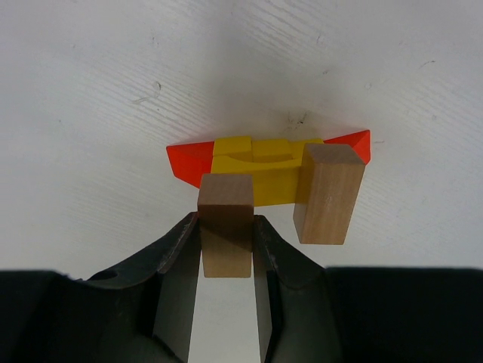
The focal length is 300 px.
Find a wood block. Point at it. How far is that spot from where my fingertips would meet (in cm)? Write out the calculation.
Where the fingertips would meet: pixel (227, 220), depth ≈ 14.9 cm
Wood block: pixel (333, 168), depth ≈ 13.5 cm
Ahead = object depth - fingertip depth = 13.5 - 14.9 = -1.4 cm
Right of the fingertips ≈ 4.9 cm
Down from the fingertips ≈ -2.5 cm
Distance = √(ahead² + right² + down²) = √((-1.4)² + 4.9² + (-2.5)²) = 5.7 cm
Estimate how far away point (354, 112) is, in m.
0.197
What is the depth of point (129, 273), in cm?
7.4
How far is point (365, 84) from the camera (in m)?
0.188
